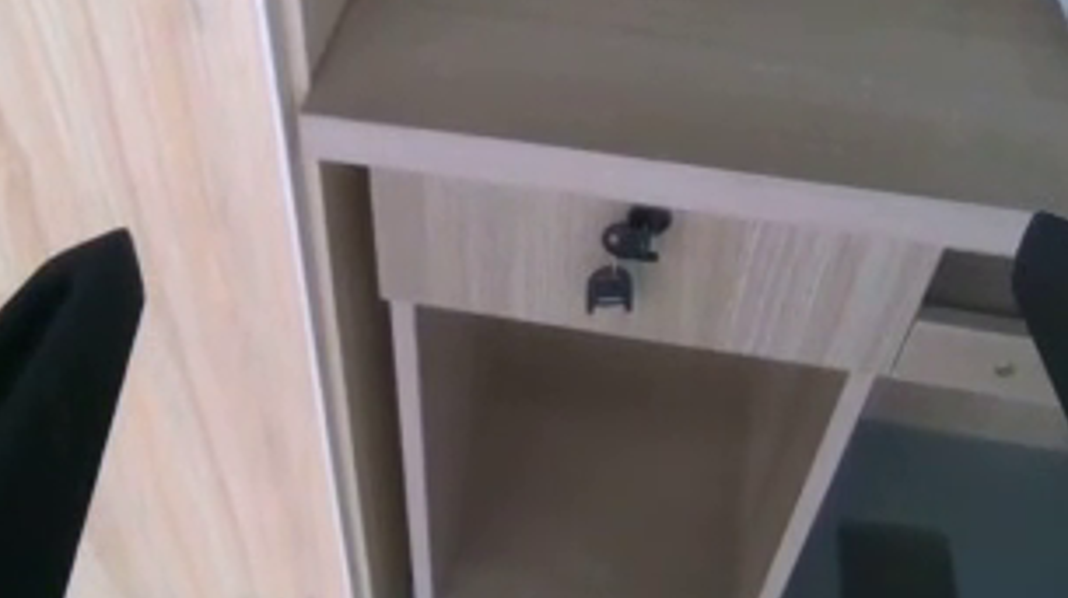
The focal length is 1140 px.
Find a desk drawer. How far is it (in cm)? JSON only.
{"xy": [772, 292], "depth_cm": 57.0}
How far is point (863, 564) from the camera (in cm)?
105.6
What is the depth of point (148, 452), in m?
0.74
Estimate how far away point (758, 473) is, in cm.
89.9
